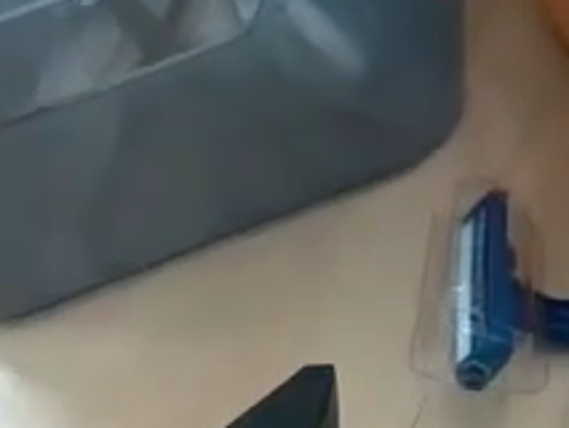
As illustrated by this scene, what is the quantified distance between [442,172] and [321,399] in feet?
0.289

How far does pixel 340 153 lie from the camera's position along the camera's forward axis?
170 millimetres

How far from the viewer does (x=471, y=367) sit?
5.26 inches

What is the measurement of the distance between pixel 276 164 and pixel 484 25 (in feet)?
0.204

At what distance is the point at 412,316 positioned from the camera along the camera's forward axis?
0.157 meters

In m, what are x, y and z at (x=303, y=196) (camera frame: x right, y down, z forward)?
(0.004, -0.003, 0.177)

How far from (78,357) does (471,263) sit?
0.260 ft

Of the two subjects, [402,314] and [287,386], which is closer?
[287,386]

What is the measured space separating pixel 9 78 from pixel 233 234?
0.058m

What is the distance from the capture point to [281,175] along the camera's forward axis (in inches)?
6.74

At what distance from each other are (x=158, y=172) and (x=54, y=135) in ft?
0.068

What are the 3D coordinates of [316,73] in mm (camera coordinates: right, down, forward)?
(6, -25, 154)

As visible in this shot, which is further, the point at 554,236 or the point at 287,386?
the point at 554,236

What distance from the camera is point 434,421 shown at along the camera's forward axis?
14.4cm

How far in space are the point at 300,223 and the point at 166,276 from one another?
0.029 m

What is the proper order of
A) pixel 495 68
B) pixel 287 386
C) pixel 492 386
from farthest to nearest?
pixel 495 68 > pixel 492 386 > pixel 287 386

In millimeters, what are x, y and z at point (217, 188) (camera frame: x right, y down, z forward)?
(-12, -5, 169)

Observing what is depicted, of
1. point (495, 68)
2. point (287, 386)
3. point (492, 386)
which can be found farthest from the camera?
point (495, 68)

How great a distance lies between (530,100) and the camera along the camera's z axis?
178 mm

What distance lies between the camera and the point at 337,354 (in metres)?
0.157

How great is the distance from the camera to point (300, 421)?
89mm

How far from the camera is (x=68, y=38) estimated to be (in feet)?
0.445
